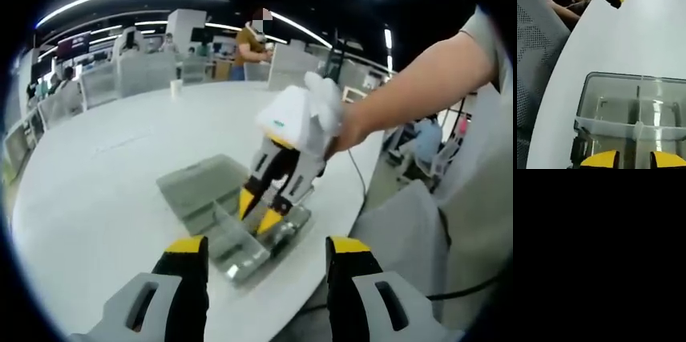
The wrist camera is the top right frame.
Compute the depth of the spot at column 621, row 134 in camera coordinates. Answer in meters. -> 0.148 meters
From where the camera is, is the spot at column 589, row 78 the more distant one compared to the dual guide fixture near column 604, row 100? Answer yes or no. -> no
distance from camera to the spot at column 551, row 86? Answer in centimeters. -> 21.6 centimeters
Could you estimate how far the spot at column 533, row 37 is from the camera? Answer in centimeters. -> 22.9 centimeters
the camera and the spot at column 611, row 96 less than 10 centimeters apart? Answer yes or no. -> no
